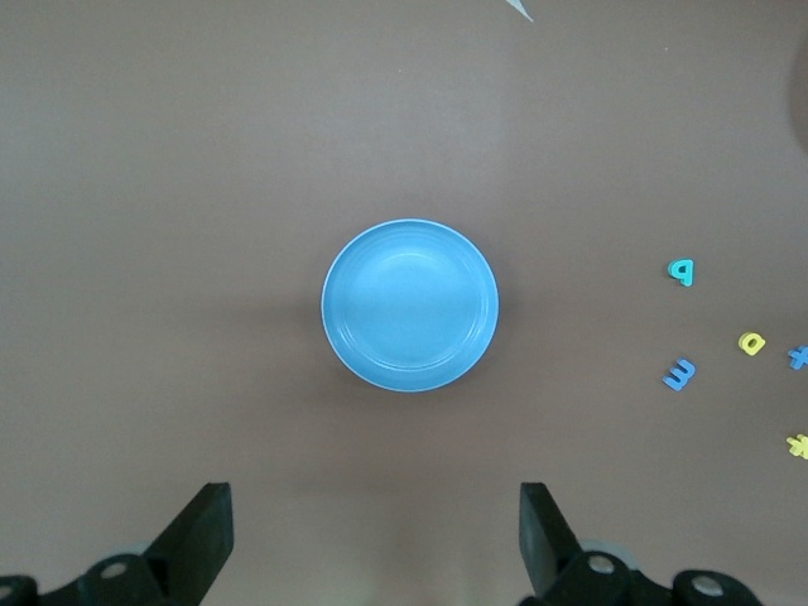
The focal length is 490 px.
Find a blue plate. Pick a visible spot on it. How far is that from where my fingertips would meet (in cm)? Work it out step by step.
Where the fingertips would meet: pixel (377, 493), depth ≈ 16.4 cm
Blue plate: pixel (410, 302), depth ≈ 56.4 cm
Forward = object depth - fingertip depth = 56.4 - 16.4 = 40.0 cm
Right of the fingertips ≈ 1.4 cm
Down from the fingertips ≈ -6.9 cm
Distance = √(forward² + right² + down²) = √(40.0² + 1.4² + (-6.9)²) = 40.6 cm
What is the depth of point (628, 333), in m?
0.587
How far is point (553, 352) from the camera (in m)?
0.590
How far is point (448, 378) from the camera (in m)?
0.566
